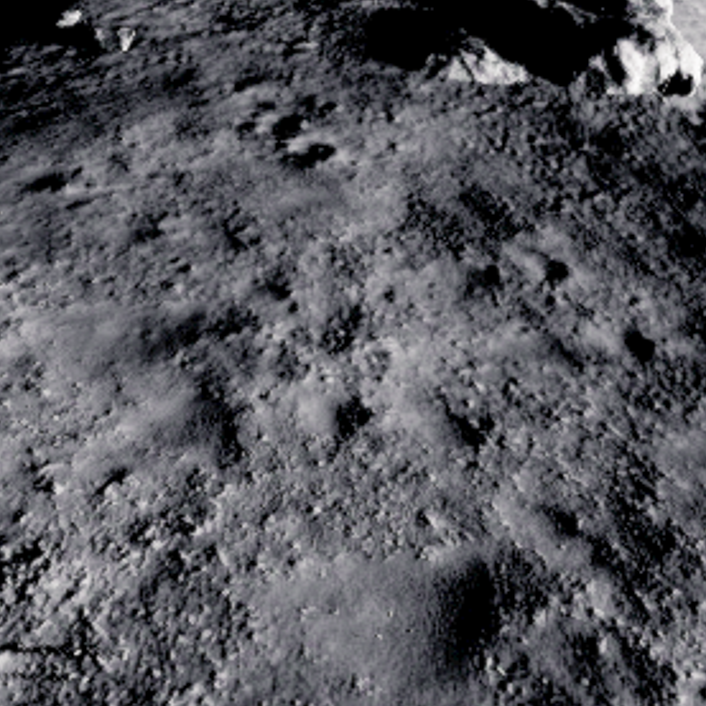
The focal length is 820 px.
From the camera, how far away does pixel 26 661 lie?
425 centimetres

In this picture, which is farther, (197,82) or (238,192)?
(197,82)

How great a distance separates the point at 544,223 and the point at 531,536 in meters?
7.38

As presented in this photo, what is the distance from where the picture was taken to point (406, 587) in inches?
206

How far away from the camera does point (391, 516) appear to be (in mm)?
5919

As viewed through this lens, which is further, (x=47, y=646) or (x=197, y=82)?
(x=197, y=82)

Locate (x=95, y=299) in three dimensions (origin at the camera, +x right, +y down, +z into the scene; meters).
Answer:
(-2.56, -0.47, 8.26)

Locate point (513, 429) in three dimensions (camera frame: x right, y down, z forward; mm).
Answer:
(1439, 732, 7397)

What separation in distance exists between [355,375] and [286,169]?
579 centimetres

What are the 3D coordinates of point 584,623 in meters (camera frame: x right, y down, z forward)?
(1.53, 1.79, 5.18)

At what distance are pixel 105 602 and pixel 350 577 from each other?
1578 millimetres

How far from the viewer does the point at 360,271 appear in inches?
388

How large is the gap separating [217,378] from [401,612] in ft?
10.0

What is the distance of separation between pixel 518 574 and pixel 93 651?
2.89 meters

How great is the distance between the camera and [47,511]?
210 inches

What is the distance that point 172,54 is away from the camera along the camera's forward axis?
16.7m

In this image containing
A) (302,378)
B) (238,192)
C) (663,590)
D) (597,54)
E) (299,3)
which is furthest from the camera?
(299,3)

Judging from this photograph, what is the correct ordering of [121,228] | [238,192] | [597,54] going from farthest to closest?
1. [597,54]
2. [238,192]
3. [121,228]

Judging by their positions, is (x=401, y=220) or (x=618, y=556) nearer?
(x=618, y=556)

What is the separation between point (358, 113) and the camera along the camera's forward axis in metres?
15.5

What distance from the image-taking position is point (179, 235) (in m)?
9.98

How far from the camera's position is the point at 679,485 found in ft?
22.9

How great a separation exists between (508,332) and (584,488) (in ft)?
9.28
